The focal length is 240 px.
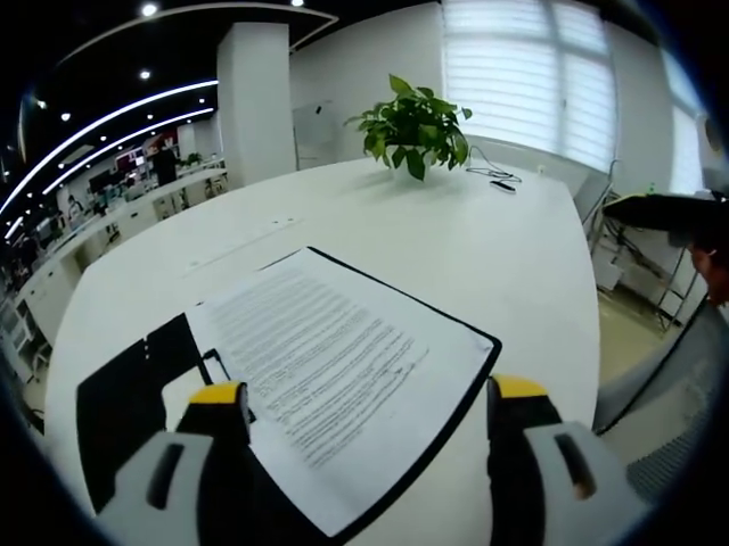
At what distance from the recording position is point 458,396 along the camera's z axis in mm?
156

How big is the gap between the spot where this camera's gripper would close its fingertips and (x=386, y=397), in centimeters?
6.1

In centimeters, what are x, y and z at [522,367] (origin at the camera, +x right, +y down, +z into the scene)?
(14.8, 9.2, 18.1)

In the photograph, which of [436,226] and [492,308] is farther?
[436,226]

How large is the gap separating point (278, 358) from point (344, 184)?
669 millimetres

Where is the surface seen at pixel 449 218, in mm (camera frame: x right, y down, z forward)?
(174, -113, 480)

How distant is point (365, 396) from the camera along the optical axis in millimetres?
165

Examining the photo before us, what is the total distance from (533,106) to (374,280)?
2284 mm

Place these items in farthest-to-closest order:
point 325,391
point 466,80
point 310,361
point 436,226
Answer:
point 466,80 > point 436,226 > point 310,361 > point 325,391

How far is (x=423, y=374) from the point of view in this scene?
177 millimetres

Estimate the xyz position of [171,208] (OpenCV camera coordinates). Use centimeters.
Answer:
(-353.3, -114.5, 313.1)

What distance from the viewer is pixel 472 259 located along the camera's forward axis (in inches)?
13.41

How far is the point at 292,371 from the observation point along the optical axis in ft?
0.61

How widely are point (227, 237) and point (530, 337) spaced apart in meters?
0.56

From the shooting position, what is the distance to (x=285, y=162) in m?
2.60

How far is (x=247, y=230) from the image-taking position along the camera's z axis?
0.47m

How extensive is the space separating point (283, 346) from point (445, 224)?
38.0cm

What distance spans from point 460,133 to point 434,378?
0.75 metres

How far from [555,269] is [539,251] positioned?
0.06m

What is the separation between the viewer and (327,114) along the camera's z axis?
2.61m

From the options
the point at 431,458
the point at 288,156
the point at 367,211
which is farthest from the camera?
the point at 288,156

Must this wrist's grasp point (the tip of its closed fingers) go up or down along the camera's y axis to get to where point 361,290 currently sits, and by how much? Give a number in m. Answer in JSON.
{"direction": "up", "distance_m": 0.037}

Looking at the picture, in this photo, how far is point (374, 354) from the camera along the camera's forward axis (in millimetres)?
198

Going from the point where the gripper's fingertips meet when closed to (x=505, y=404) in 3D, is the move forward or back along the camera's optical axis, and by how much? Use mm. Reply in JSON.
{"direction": "back", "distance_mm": 48}

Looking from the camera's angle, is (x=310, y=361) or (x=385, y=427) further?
(x=310, y=361)

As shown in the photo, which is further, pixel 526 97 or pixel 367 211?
pixel 526 97

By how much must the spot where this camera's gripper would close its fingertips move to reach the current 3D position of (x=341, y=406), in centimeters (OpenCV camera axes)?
(-2.3, 4.2, 4.2)
